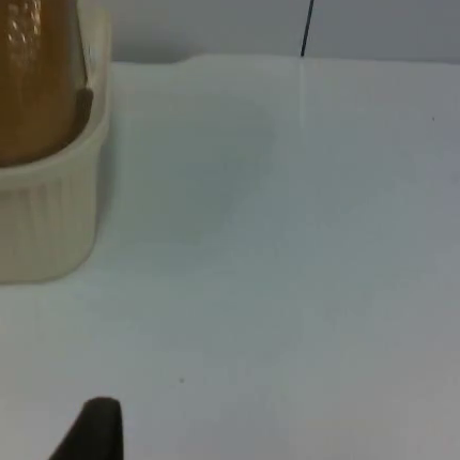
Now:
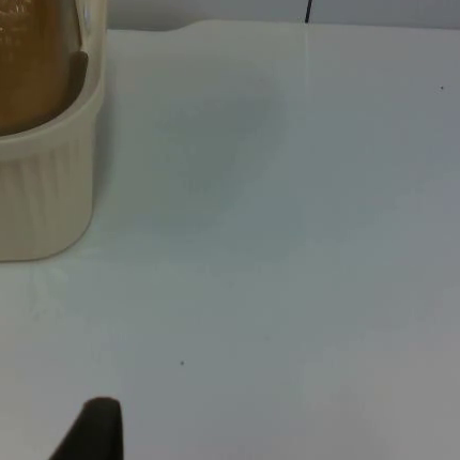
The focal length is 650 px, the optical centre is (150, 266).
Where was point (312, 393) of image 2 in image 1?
[304, 412]
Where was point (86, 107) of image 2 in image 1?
[90, 140]
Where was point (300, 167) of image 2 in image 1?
[294, 195]
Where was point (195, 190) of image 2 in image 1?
[194, 217]
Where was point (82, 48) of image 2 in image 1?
[88, 85]
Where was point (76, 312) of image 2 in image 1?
[79, 333]
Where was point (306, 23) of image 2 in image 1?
[302, 56]
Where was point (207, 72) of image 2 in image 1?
[206, 103]
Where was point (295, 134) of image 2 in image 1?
[291, 163]
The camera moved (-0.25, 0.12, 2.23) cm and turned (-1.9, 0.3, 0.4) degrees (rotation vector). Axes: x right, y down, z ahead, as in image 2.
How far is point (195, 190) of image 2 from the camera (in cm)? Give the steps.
Match in image 1: (194, 217)
Lens distortion: small
With the camera's turn undone = (194, 217) rotated by (1.9, -0.3, -0.4) degrees = (190, 195)
Shift in x = 190 − 195 = -5 px, too small to triangulate
Estimated depth ≈ 55.6 cm
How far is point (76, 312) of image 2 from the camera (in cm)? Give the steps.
Match in image 1: (79, 333)
Lens distortion: small
With the camera's turn undone = (79, 333) rotated by (1.9, -0.3, -0.4) degrees = (76, 312)
Shift in x = 76 − 76 = 0 px, too small to triangulate
Estimated depth ≈ 47.2 cm
